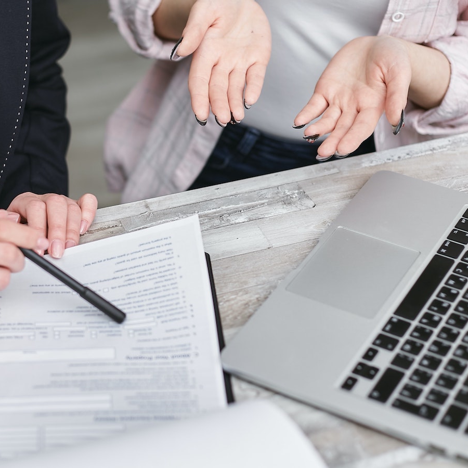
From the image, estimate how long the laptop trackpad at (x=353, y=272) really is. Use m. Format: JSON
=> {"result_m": 0.103}
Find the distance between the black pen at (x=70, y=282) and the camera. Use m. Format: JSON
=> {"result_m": 0.588}
